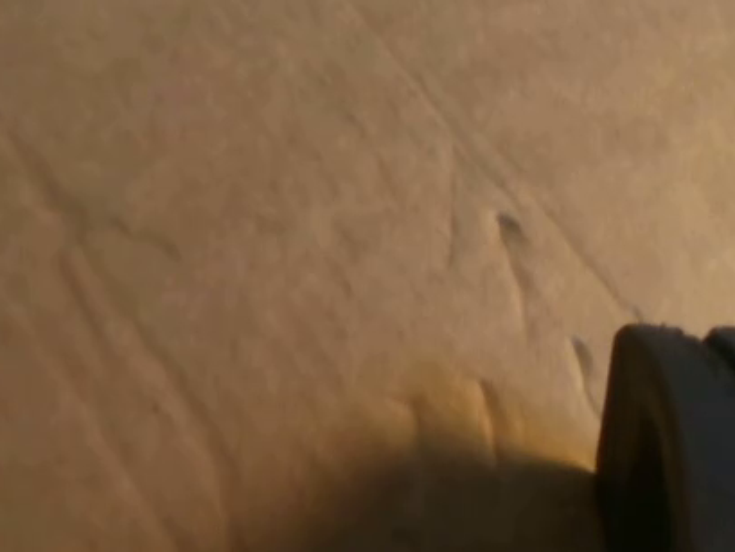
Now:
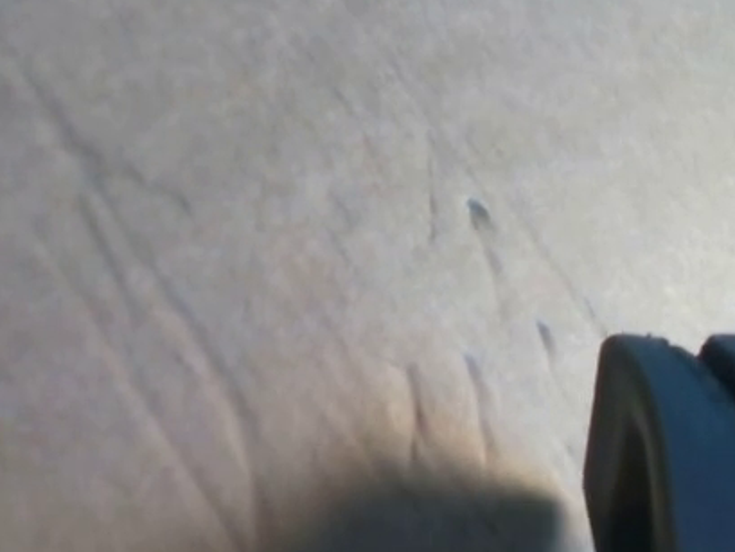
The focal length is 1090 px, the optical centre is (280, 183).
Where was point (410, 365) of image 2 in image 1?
[416, 396]
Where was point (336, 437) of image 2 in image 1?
[325, 477]
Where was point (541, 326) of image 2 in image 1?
[577, 343]
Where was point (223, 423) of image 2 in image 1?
[199, 470]
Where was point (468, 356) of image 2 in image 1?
[485, 383]
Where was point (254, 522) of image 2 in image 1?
out of view
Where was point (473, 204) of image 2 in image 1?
[503, 218]
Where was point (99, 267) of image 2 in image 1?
[75, 321]
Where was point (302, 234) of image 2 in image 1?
[300, 268]
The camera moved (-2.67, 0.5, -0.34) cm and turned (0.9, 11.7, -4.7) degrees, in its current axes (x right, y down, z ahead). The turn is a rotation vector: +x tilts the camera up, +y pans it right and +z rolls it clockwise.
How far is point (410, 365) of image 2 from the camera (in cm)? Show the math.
Match in image 1: (416, 396)
Lens distortion: small
Without the rotation = (416, 396) rotated by (-0.9, -11.7, 4.7) degrees = (174, 415)
Parallax in x = 174 - 410 = -236 px
Pixels from centre = 174 - 280 = -106 px
Depth = (focal length * move right - pixels from centre * move ahead) / parallax = (1090 * (-2.67) - (-106) * (-0.34)) / (-236) = (-2910.3 - 36.04) / (-236) = -2946.34 / (-236) = 12.5 cm
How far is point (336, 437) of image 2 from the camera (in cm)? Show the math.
Match in image 1: (325, 477)
Lens distortion: small
Without the rotation = (325, 477) rotated by (-0.9, -11.7, 4.7) degrees = (75, 494)
Parallax in x = 75 - 336 = -261 px
Pixels from centre = 75 - 280 = -205 px
Depth = (focal length * move right - pixels from centre * move ahead) / parallax = (1090 * (-2.67) - (-205) * (-0.34)) / (-261) = (-2910.3 - 69.7) / (-261) = -2980 / (-261) = 11.4 cm
